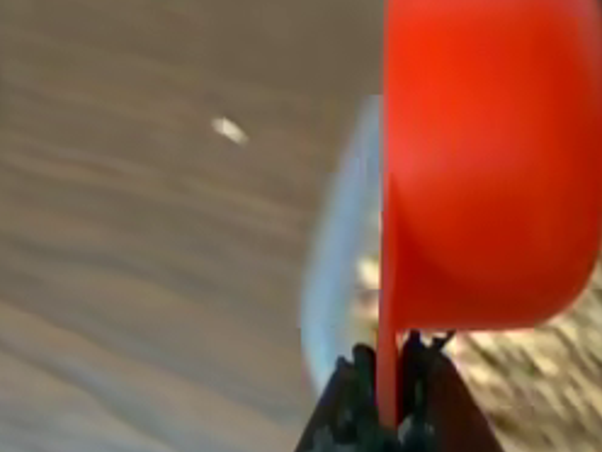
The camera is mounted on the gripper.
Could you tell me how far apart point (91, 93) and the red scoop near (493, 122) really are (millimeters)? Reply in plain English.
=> The estimated distance from the red scoop near (493, 122) to point (91, 93) is 228 mm.
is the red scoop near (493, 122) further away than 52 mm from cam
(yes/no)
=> yes
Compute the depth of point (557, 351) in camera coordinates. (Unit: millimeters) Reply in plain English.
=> Seen from the camera, point (557, 351) lies at a depth of 210 mm.
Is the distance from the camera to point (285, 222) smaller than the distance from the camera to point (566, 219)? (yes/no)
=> no
